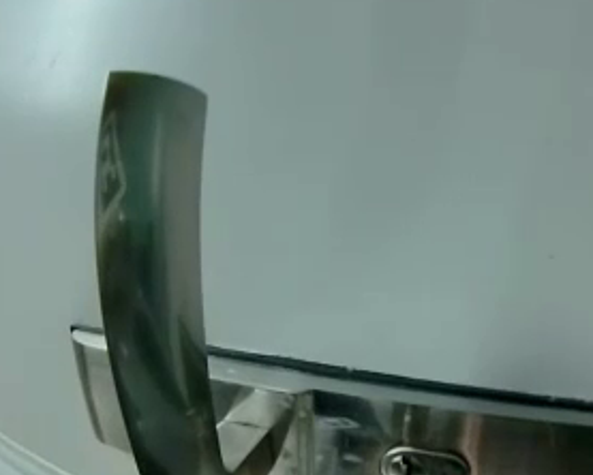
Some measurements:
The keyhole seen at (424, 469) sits 0.101 m from the camera.
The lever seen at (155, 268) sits 0.089 m from the camera.
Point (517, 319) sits 0.090 m from the camera.
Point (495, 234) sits 0.094 m from the camera.
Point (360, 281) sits 0.111 m from the camera.
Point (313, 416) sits 0.117 m from the camera.
